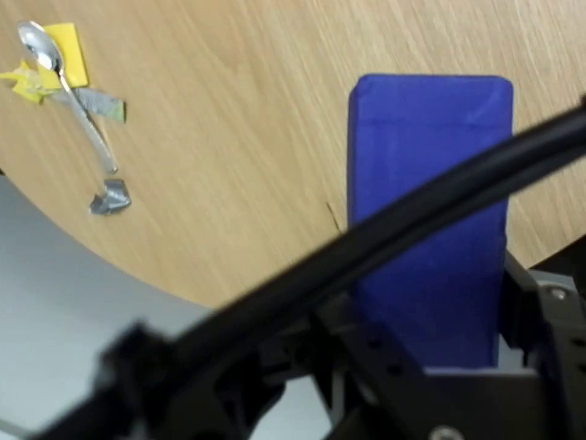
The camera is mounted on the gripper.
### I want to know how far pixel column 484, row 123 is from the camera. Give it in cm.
13.4 cm.

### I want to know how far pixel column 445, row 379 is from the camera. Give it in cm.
9.1 cm.

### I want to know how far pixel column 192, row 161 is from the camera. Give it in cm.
49.2 cm.

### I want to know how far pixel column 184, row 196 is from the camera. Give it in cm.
51.3 cm.

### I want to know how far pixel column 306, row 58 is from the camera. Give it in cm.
40.3 cm.

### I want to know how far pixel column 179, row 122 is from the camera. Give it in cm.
48.1 cm.

